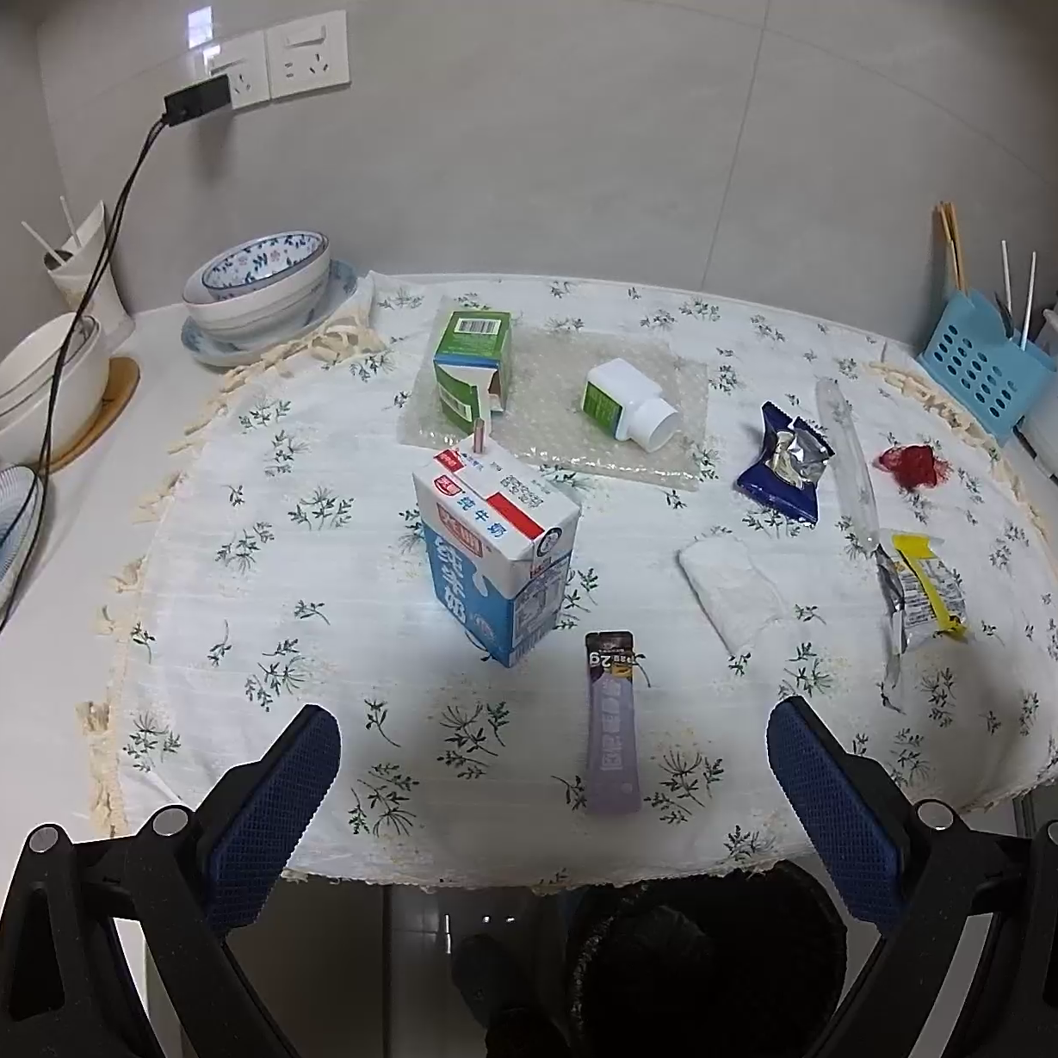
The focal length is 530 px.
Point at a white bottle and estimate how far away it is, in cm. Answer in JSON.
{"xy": [626, 402], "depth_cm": 35.6}
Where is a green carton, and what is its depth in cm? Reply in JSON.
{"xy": [468, 359], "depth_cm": 35.1}
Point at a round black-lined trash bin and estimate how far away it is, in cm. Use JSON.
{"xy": [702, 985], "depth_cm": 52.4}
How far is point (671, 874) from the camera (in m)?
0.240
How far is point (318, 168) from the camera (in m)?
0.395
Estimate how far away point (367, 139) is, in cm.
37.6
